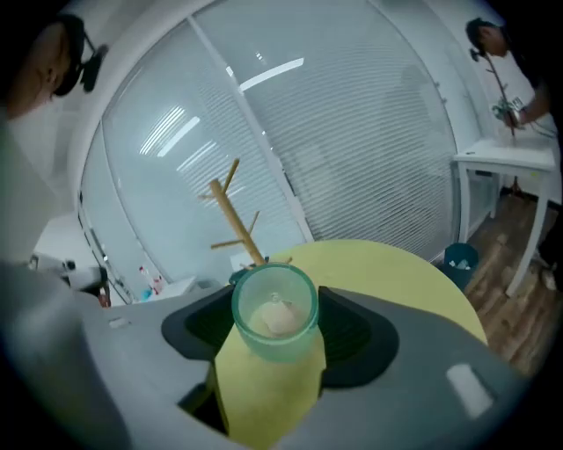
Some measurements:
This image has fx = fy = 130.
Operator: Work out how far point (x=317, y=145) is from the camera's viewpoint.
Robot: 48.1 centimeters
Operator: How far is point (x=174, y=206) from me, looking through this camera?
Robot: 61.3 centimeters
Operator: how far is point (x=174, y=206) from point (x=199, y=207) in real life
Robot: 16.9 centimeters
Operator: I'm wondering how far point (x=339, y=155) is from point (x=272, y=136).
Robot: 28.7 centimeters
Operator: How much further from the lens than point (x=272, y=136) is point (x=199, y=207)?
Robot: 12.6 centimeters
Operator: Let me know the depth of point (x=220, y=155).
Robot: 53.1 centimeters
Operator: what is distance of point (x=339, y=155) to the camera
Robot: 48.4 centimeters
Operator: What depth would a depth sensor at the camera report for point (x=230, y=155)?
Robot: 53.1 centimeters
